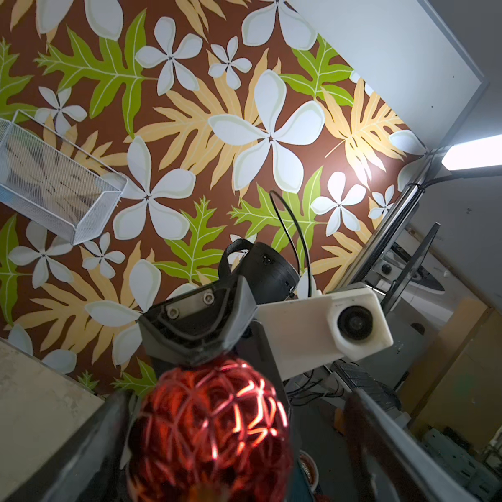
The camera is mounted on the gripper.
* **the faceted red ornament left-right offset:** 9 mm to the left
